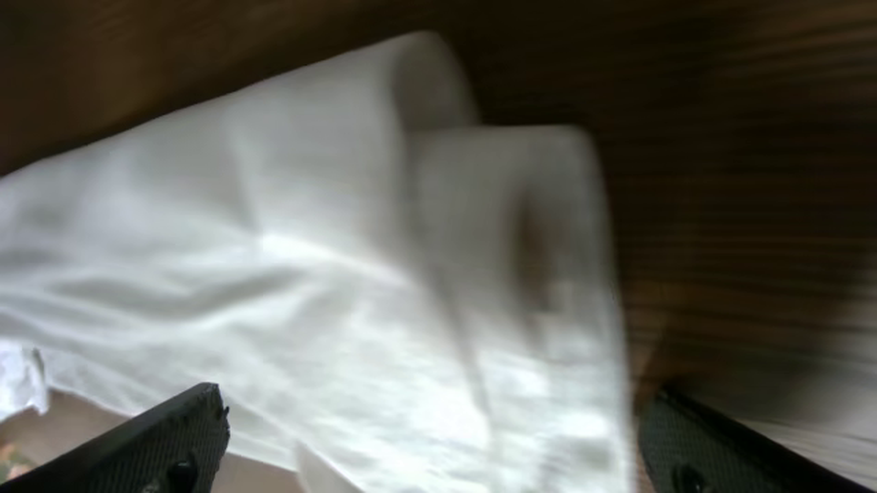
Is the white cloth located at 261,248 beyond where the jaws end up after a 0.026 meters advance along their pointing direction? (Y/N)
Y.
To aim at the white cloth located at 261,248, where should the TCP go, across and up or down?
Left: 0.054 meters, up: 0.013 meters.
